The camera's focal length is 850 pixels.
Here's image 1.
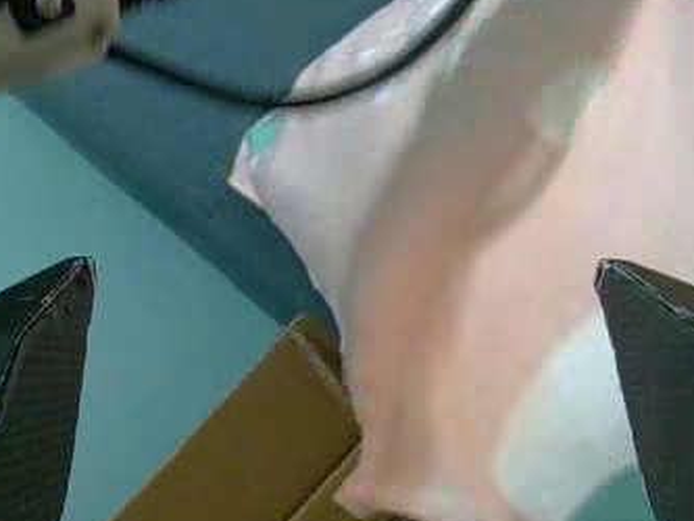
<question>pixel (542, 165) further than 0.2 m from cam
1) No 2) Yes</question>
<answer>2) Yes</answer>
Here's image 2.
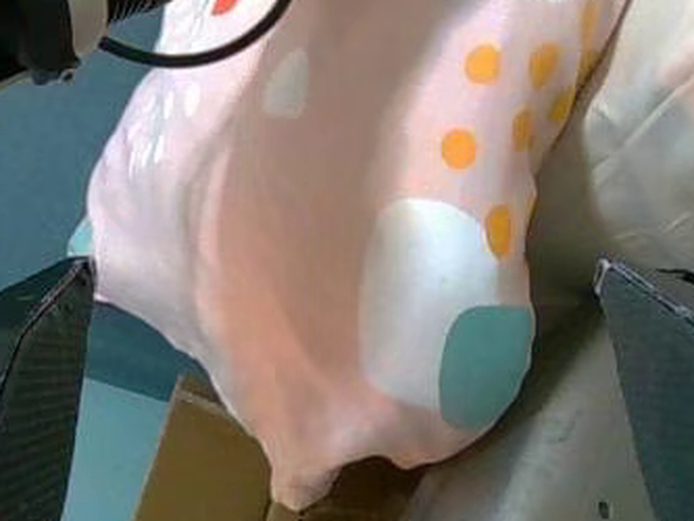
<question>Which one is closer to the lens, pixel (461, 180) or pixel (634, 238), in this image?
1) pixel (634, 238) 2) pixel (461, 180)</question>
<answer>2) pixel (461, 180)</answer>
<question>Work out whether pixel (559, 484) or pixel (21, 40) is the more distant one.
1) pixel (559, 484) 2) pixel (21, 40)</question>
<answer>1) pixel (559, 484)</answer>
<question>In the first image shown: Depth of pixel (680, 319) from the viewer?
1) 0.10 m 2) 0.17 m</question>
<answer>1) 0.10 m</answer>
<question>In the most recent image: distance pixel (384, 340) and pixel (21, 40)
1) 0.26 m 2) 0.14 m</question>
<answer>2) 0.14 m</answer>
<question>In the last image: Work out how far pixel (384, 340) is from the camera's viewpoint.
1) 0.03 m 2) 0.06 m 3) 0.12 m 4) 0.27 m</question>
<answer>4) 0.27 m</answer>
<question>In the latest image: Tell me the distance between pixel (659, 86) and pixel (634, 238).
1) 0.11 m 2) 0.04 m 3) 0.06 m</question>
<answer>3) 0.06 m</answer>
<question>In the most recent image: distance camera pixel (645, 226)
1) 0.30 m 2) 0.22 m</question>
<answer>1) 0.30 m</answer>
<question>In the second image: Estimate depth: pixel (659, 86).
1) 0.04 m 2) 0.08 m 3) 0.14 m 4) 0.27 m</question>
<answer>4) 0.27 m</answer>
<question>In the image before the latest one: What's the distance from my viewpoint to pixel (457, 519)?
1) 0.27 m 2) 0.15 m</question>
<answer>1) 0.27 m</answer>
